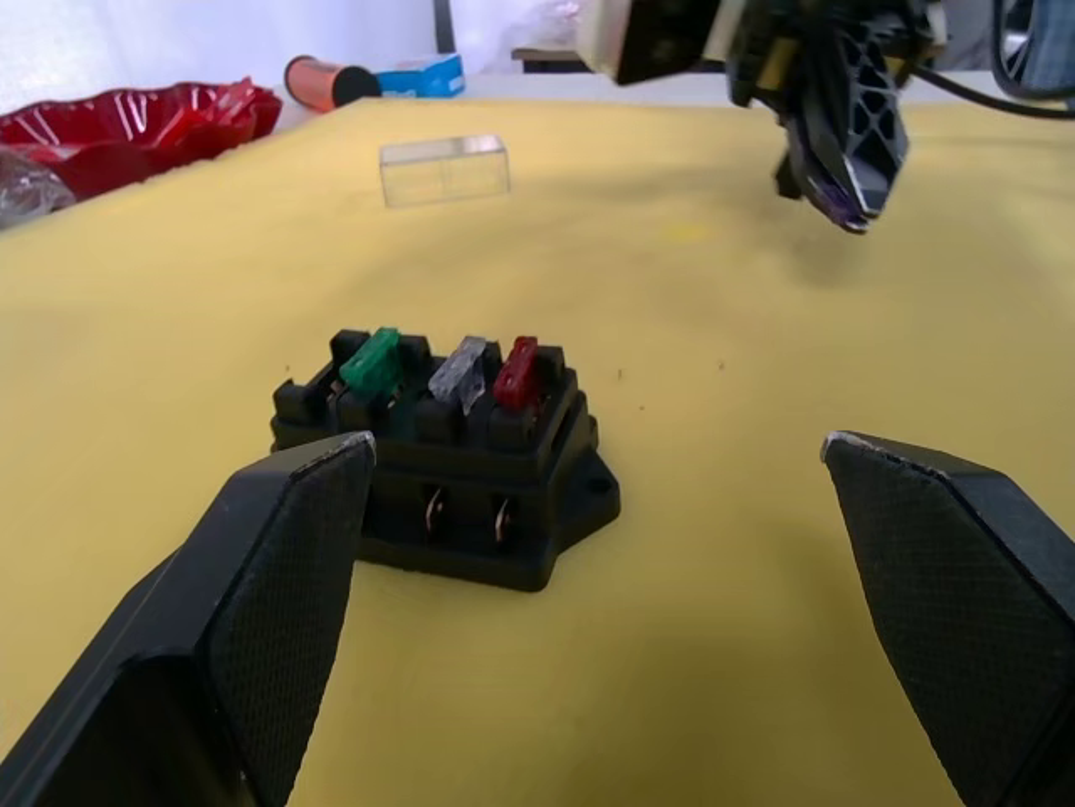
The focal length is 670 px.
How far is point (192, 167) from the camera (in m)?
0.454
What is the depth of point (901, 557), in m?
0.082
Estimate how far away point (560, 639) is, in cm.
11.9
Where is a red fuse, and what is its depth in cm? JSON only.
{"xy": [516, 387], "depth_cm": 12.9}
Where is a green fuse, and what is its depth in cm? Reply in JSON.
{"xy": [372, 374], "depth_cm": 14.1}
